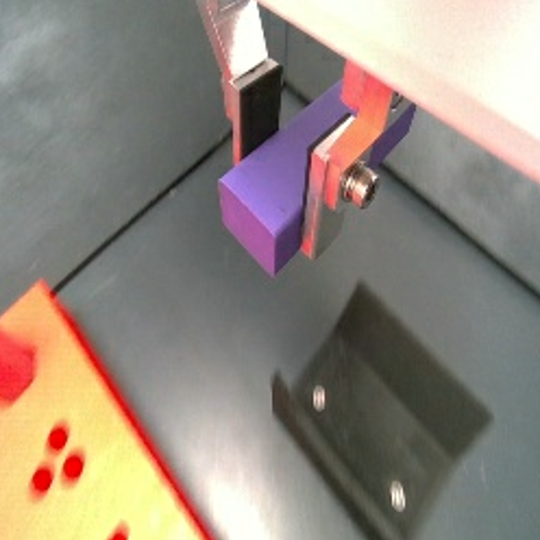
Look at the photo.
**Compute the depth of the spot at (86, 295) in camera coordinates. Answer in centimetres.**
Around 32.7 cm.

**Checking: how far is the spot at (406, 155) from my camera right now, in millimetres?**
Around 357 mm.

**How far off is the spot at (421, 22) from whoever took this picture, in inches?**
Around 2.6 in.

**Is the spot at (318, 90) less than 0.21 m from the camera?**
No.

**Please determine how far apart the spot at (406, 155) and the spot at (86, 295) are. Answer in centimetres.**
Around 34.0 cm.

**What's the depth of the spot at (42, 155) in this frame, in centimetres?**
Around 30.6 cm.

